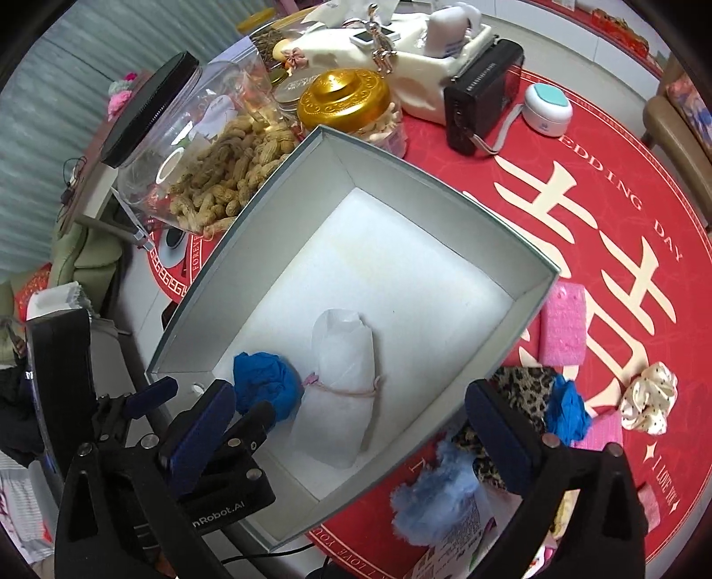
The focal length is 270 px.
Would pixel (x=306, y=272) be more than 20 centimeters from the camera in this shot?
Yes
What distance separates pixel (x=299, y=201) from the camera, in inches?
About 9.2 inches
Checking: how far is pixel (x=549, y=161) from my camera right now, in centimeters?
About 21.0 centimeters
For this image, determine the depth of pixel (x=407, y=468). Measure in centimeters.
About 21.6 centimeters
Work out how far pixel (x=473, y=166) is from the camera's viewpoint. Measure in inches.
About 9.4 inches
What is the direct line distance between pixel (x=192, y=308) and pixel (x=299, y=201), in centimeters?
About 13.7 centimeters
